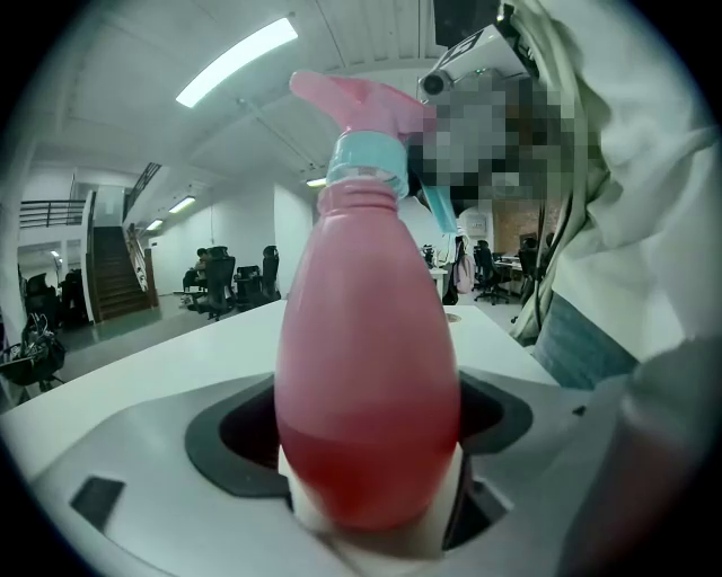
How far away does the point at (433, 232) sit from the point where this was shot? 3.8 meters
